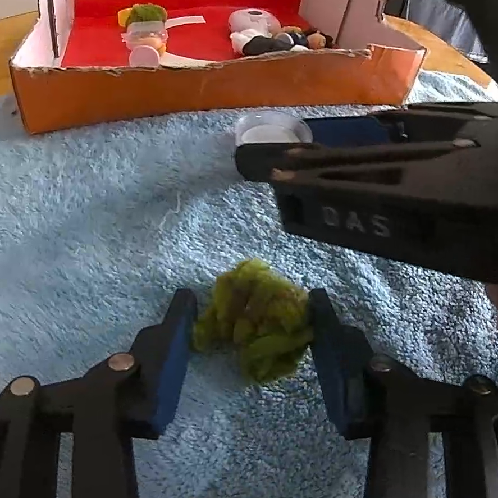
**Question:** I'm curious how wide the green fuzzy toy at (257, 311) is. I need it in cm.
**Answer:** 3.4

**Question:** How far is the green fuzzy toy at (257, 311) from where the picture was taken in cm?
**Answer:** 10.3

